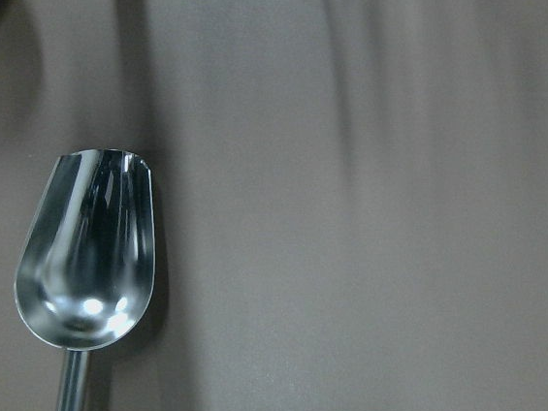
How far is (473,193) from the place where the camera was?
0.36 metres

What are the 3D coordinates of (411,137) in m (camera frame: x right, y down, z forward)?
(0.111, -0.055, 0.362)

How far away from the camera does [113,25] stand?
353mm

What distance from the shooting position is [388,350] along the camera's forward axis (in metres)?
0.37

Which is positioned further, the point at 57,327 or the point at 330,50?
the point at 330,50

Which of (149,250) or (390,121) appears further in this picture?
(390,121)

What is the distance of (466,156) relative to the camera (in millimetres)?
364

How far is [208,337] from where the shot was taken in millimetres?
363

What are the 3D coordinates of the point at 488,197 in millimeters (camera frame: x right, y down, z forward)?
(175, -7, 366)

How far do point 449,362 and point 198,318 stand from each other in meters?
0.21

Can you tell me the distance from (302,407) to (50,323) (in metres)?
0.21

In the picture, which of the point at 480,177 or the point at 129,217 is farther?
the point at 480,177

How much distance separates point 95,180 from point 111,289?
0.269 ft

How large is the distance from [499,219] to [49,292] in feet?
1.16

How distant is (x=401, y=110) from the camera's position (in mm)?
361

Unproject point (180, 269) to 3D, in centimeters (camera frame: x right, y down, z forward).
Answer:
(-7.5, 5.2, 36.1)

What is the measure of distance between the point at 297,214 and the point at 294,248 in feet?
0.09

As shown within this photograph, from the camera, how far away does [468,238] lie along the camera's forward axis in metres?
0.37

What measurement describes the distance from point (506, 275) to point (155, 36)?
13.50 inches

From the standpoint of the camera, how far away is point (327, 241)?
0.36m

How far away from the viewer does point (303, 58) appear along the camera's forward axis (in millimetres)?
358
